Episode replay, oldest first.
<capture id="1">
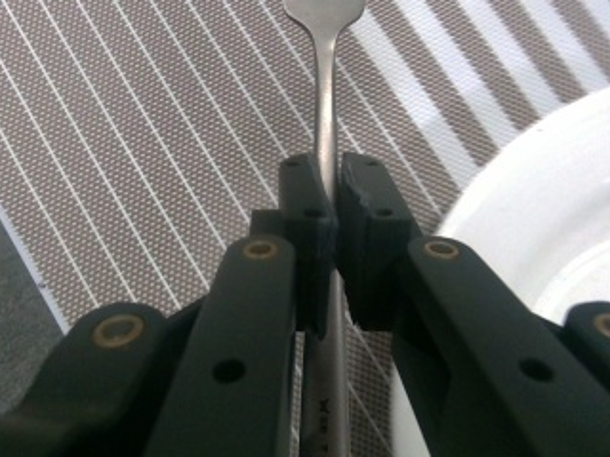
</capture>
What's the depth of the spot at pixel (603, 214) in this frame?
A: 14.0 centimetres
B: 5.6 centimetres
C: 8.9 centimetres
A
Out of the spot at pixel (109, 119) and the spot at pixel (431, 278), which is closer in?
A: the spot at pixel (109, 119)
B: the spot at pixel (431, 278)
B
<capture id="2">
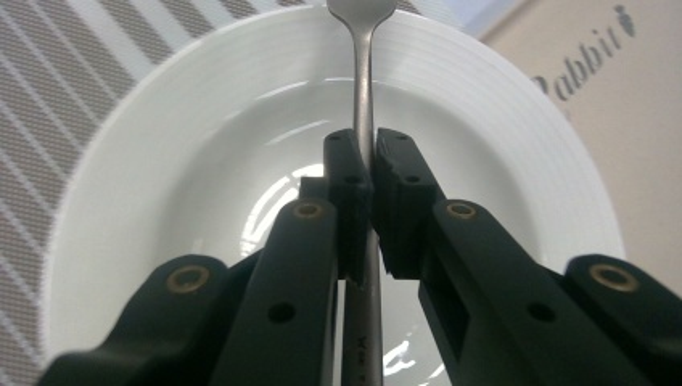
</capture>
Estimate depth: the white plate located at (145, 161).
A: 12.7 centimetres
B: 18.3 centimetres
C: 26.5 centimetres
A
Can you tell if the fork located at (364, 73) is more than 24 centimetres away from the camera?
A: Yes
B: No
B
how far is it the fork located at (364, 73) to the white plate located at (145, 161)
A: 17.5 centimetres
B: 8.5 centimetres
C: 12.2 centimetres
B
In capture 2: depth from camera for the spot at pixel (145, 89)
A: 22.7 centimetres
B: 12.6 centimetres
B
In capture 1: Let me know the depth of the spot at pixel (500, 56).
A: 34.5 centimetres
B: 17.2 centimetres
B
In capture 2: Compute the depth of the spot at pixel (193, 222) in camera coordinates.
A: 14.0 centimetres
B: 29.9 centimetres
A
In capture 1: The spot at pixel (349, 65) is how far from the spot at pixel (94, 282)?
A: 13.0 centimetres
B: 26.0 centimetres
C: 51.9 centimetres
A
